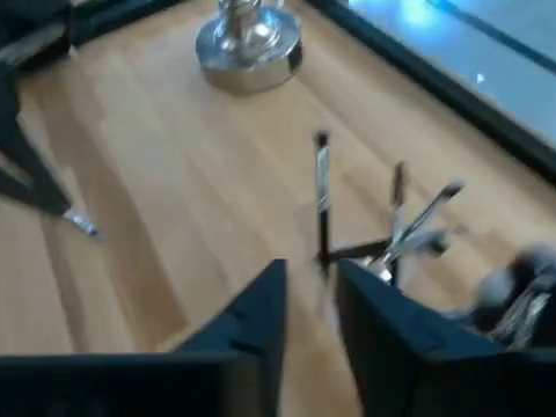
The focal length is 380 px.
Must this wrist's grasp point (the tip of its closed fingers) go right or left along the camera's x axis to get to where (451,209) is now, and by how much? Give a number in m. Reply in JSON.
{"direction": "right", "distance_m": 0.137}

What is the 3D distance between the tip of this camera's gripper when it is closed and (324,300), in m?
0.188

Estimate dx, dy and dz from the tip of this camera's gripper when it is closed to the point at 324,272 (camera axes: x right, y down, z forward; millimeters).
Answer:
(26, 32, 189)

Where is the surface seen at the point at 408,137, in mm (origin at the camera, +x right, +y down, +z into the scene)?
(128, -70, 368)

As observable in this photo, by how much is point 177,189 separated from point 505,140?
310 mm

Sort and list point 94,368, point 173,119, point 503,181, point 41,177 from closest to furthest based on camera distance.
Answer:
point 94,368
point 41,177
point 503,181
point 173,119

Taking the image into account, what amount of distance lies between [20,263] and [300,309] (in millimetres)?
259

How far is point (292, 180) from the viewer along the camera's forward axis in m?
0.356

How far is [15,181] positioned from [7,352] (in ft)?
0.591

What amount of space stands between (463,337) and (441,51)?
2.052m

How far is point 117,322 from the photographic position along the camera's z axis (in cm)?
29.9

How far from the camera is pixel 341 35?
0.467 metres

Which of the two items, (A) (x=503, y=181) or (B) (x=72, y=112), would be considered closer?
(A) (x=503, y=181)

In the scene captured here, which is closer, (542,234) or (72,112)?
(542,234)

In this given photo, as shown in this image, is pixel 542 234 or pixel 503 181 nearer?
pixel 542 234

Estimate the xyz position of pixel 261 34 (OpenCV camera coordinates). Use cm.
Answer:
(-1.9, -19.2, 41.2)

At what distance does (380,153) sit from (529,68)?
1746mm

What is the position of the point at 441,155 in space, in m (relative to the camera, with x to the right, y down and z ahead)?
(0.154, -0.050, 0.351)

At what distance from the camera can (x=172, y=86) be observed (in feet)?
1.487

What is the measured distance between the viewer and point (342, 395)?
0.252m

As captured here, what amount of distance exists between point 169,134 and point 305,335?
0.845ft

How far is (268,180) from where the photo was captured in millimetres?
359

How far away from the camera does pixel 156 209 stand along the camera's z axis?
356mm

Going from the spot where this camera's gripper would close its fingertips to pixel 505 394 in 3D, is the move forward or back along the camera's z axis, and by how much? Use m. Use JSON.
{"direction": "back", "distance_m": 0.066}

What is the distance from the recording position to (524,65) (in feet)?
5.466

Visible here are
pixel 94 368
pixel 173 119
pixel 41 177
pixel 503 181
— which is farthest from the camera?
pixel 173 119

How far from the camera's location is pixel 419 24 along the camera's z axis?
1953 millimetres
